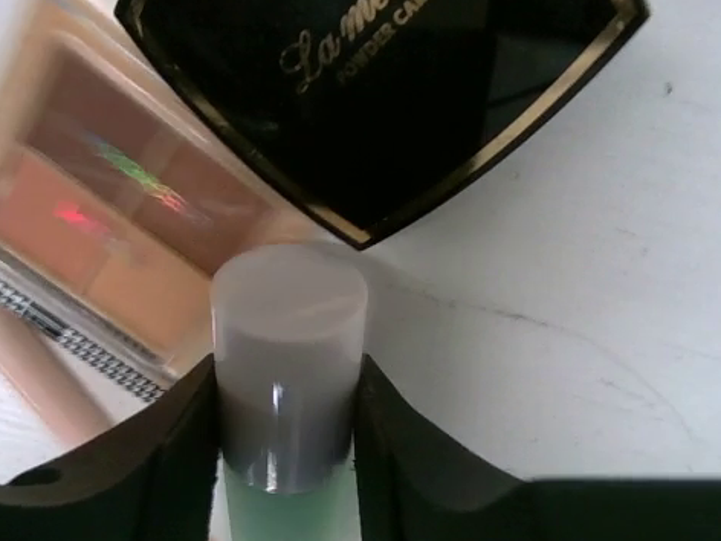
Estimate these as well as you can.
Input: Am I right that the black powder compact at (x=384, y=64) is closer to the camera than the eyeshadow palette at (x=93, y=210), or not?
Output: Yep.
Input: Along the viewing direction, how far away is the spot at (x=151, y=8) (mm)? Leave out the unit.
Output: 99
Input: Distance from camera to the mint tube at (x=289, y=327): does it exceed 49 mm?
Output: Yep.
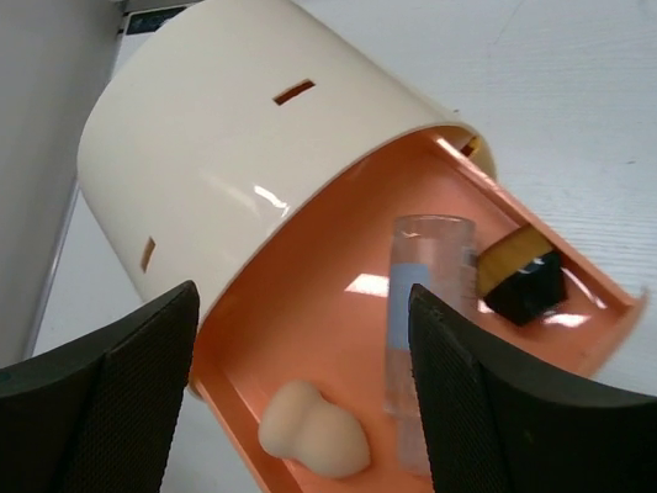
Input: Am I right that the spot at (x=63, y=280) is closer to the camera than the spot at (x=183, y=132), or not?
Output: Nope.
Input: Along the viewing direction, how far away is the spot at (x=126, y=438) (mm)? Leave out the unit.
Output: 96
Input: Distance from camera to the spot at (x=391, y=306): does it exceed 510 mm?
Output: Nope.
